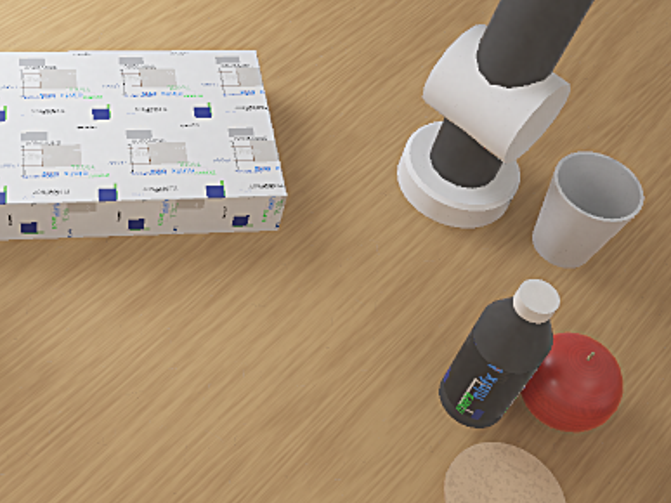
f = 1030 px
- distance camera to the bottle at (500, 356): 80.0 cm
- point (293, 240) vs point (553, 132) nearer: point (293, 240)
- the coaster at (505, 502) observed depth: 84.9 cm
